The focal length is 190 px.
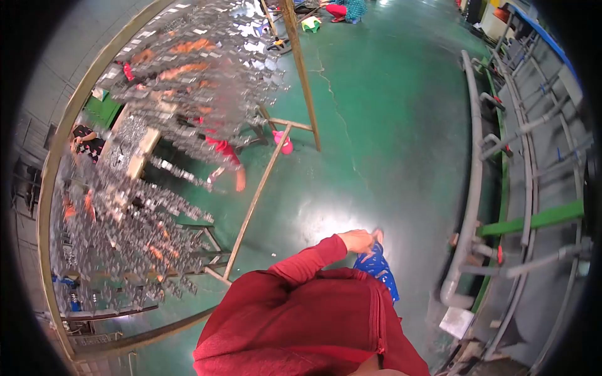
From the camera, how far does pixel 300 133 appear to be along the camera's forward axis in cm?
159.4

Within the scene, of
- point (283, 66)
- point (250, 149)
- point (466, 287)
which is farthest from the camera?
point (283, 66)

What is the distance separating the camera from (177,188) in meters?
1.611

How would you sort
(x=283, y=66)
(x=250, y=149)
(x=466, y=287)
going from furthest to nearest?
(x=283, y=66)
(x=250, y=149)
(x=466, y=287)

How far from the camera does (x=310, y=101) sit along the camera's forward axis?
3.092 ft

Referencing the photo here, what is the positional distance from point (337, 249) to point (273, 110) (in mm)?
1606

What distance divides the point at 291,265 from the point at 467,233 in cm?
138.3

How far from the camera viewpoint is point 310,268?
1.277 ft

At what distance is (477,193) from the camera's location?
3.445ft

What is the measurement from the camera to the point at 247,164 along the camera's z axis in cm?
159.8

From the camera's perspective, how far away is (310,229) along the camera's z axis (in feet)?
4.618

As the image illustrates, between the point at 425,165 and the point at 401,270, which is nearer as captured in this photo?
the point at 401,270

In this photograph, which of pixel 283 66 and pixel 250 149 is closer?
pixel 250 149

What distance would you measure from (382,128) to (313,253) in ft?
5.031

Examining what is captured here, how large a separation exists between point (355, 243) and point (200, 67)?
674mm

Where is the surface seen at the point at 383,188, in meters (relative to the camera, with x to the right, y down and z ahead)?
(0.616, -0.024, 1.425)

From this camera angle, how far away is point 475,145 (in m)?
1.109

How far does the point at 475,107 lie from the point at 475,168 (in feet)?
2.550

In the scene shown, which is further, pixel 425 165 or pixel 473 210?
pixel 425 165

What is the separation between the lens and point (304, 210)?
1.474 m

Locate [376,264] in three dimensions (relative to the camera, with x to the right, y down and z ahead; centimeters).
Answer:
(27.9, 28.4, 67.7)

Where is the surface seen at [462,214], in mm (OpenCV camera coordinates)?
(1308, 190, 1194)

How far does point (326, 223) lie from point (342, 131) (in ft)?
2.584
